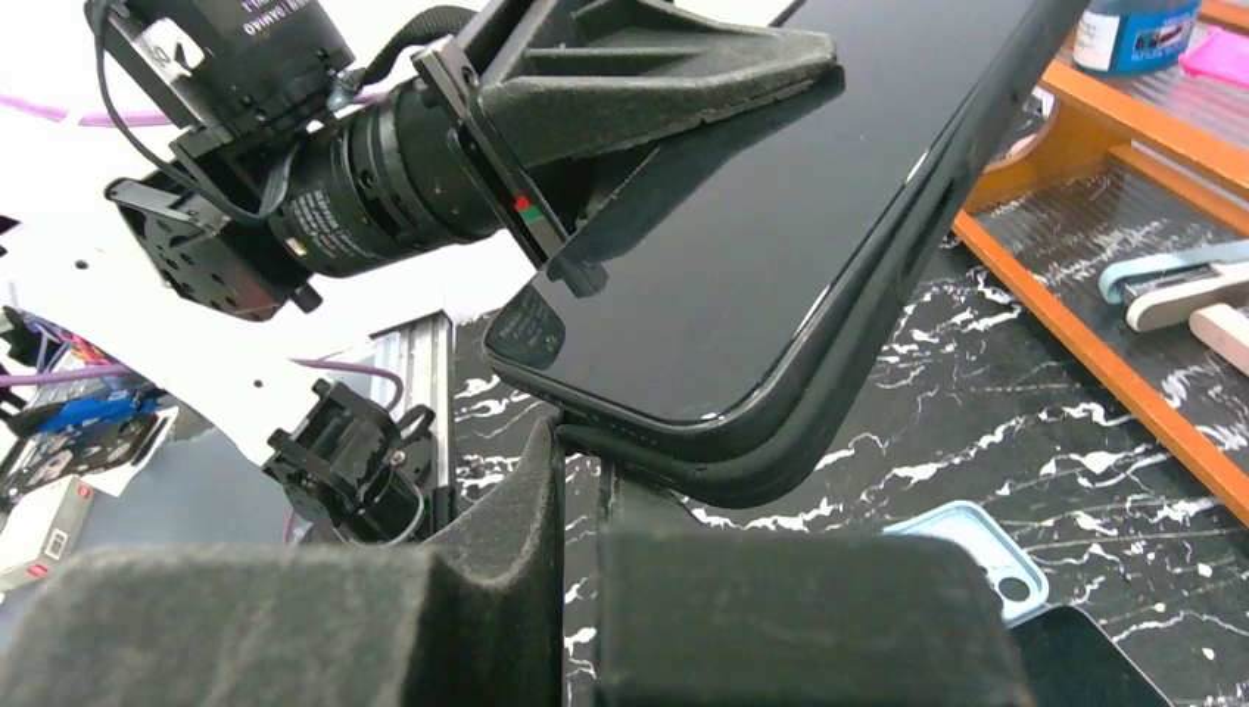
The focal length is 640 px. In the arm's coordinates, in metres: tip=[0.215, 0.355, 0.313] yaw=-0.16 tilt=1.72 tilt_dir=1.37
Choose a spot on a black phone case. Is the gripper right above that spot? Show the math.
Black phone case: pixel (740, 467)
Where the gripper would land: (591, 435)
Offset right in the image ~ 0.034 m
Offset up in the image ~ -0.038 m
Image right, in the arm's axes = (cos(yaw), sin(yaw)) = (cos(-0.16), sin(-0.16)) = (0.987, -0.159)
Image up, in the arm's axes = (-sin(yaw), cos(yaw)) = (0.159, 0.987)
Move = offset right * image right + offset up * image up = 0.034 * (0.987, -0.159) + (-0.038) * (0.159, 0.987) = (0.028, -0.043) m
Goal = tip + move = (0.215, 0.355) + (0.028, -0.043) = (0.243, 0.312) m
Distance to move = sqrt(0.028**2 + (-0.043)**2) = 0.051 m
Lined up (within 0.02 m)? 0.051 >= 0.02, so no
